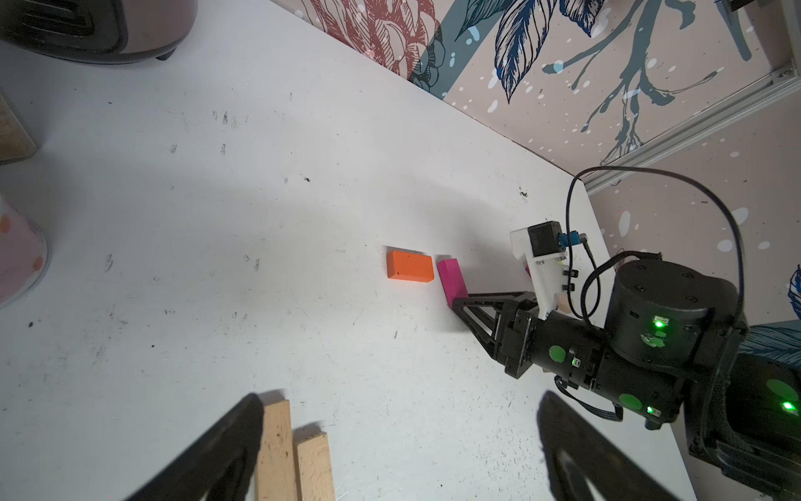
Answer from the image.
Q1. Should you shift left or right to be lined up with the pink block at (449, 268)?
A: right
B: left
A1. A

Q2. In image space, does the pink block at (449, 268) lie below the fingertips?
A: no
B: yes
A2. A

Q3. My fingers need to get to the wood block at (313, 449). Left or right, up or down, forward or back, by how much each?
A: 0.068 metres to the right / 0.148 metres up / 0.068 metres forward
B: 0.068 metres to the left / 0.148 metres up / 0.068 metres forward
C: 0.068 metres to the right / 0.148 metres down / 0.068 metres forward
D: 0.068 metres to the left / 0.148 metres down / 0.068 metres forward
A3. D

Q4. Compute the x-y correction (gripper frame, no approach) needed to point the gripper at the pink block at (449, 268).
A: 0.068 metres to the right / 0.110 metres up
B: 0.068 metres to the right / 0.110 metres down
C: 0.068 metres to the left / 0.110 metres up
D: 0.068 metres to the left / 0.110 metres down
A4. B

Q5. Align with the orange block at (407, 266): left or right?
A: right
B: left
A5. A

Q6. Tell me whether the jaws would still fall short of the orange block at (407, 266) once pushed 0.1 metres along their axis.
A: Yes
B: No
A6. A

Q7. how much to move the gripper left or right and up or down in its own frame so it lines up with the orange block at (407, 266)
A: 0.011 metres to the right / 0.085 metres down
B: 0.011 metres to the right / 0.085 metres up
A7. A

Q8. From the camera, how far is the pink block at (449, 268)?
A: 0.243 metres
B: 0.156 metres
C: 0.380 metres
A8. C

